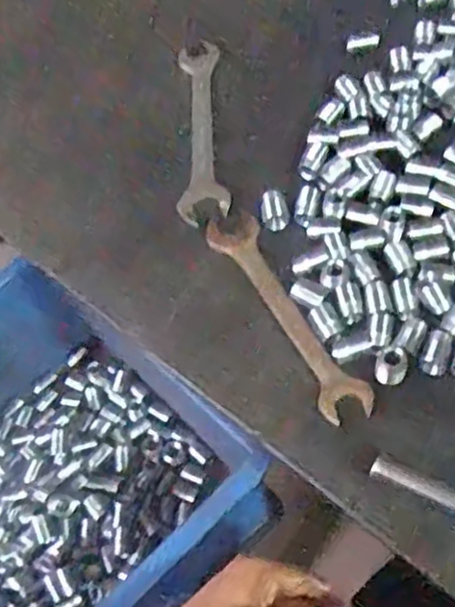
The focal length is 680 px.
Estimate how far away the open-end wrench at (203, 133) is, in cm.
51.6
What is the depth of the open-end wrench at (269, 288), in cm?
44.3
